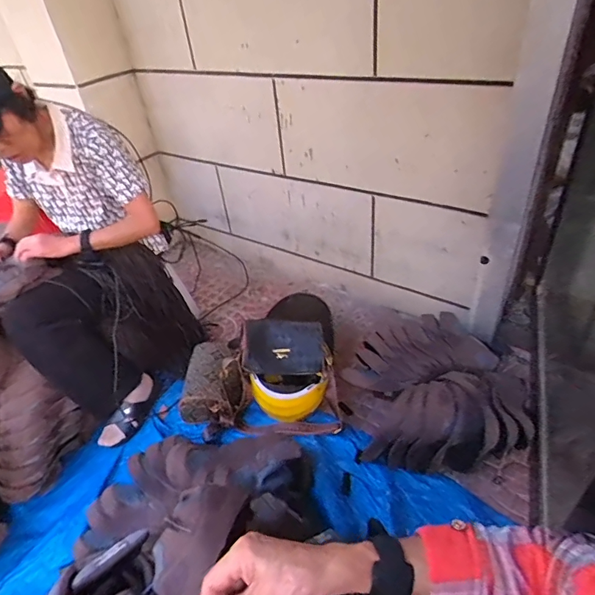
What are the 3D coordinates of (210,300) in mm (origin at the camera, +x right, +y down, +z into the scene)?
(-348, 11, 1677)

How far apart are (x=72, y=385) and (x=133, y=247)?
0.402m

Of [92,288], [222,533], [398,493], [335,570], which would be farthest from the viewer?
[92,288]

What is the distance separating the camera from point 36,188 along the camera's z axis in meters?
1.165

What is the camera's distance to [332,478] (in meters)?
1.031

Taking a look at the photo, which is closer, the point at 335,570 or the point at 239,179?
the point at 335,570

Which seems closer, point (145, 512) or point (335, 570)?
point (335, 570)

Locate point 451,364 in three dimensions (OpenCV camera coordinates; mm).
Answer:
(419, 182, 1148)

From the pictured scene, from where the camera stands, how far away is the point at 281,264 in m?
1.684

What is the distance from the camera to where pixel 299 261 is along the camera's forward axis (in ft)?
5.401

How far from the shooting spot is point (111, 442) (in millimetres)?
1161

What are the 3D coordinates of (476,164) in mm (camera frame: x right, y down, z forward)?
(437, -326, 1030)

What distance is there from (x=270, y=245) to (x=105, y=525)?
43.05 inches

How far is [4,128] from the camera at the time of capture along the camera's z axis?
90.7cm

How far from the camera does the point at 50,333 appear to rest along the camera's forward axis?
1.072 m

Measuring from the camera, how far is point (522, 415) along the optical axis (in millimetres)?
938

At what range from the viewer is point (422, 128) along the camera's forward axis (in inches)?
41.17

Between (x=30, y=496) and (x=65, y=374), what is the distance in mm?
318

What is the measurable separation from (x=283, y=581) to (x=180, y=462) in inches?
25.08

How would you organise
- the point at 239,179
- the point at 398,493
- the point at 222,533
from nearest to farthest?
the point at 222,533
the point at 398,493
the point at 239,179

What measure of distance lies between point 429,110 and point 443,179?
24.4 centimetres

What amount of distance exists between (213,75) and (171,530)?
52.53 inches

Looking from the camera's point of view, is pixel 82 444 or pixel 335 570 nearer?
pixel 335 570
